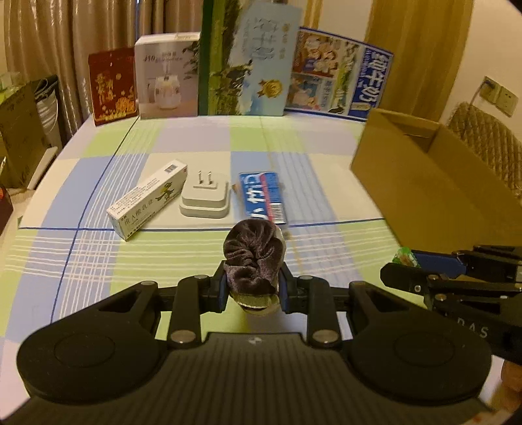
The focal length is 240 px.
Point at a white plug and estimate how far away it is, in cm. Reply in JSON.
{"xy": [205, 195], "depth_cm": 29.7}
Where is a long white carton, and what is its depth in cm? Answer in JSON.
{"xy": [129, 213], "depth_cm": 25.3}
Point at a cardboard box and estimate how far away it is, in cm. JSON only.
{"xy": [439, 198], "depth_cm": 22.8}
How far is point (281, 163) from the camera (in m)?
0.412
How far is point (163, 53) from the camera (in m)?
0.386
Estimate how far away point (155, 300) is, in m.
0.087
